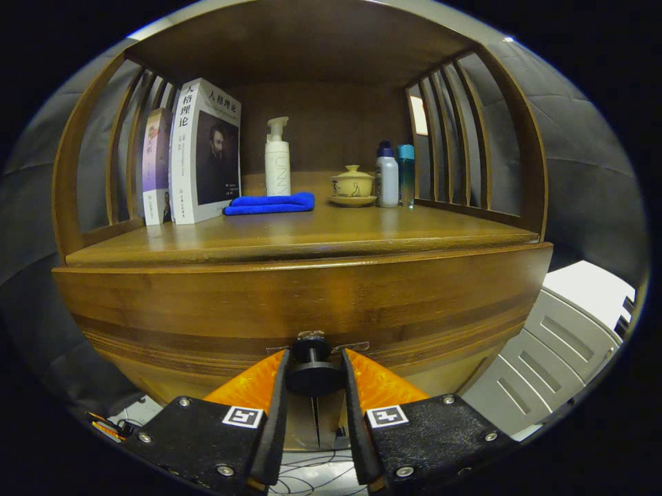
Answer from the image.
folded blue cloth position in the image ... x=271, y=203
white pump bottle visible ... Yes
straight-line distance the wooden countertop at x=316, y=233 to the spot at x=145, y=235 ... 208 mm
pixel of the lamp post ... Not found
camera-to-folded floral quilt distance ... Not visible
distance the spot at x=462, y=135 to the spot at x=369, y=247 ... 317 mm
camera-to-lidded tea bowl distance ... 364 mm
